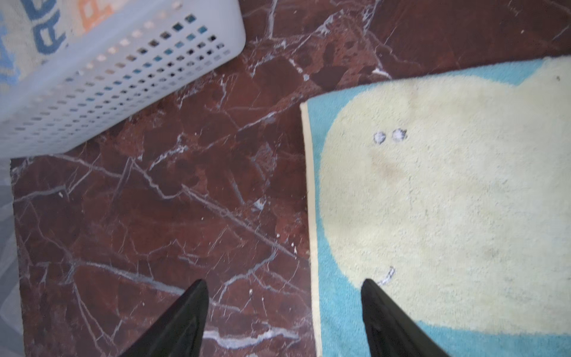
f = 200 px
Figure out the distance from the fingertips to the cloth at (439, 158). In millimetres, please. Reply in plain English.
Answer:
Distance from the fingertips to the cloth at (439, 158): 149 millimetres.
Lining up with the white basket at (163, 41) — what's the left/right and up/down move for the gripper? In millimetres, please. Reply in plain English.
Answer:
Lining the jaws up with the white basket at (163, 41) requires a translation of 83 millimetres to the left and 105 millimetres up.
How far in the gripper's pointing direction does the white basket at (163, 41) lie beyond the fingertips? In millimetres, please. Reply in plain English.
Answer:
Looking down the gripper's axis, the fingertips are behind the white basket at (163, 41) by 105 millimetres.
